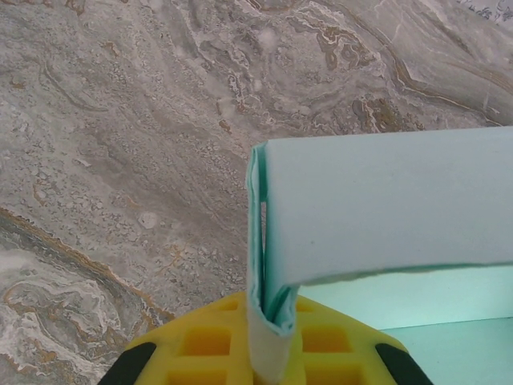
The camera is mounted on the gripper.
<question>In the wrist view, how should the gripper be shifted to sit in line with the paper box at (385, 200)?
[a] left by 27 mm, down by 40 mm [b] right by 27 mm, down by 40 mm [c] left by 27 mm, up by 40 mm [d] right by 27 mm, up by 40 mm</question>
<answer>d</answer>
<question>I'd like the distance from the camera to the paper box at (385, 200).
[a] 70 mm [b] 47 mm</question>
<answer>a</answer>
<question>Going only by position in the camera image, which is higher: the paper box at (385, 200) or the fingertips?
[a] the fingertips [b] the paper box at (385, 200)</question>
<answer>b</answer>
